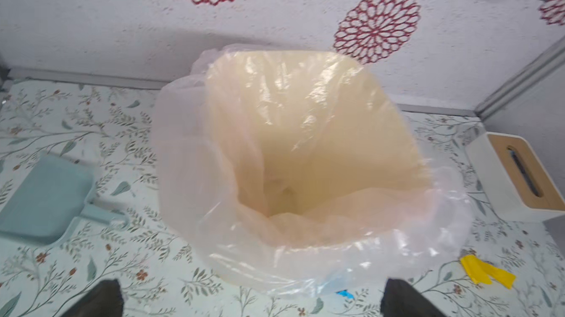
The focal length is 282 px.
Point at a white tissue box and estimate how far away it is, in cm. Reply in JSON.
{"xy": [519, 177], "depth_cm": 60.4}
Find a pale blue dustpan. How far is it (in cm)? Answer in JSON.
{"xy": [48, 199], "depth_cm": 43.8}
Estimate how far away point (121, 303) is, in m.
0.104
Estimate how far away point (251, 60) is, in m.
0.316
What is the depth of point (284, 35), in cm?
57.4
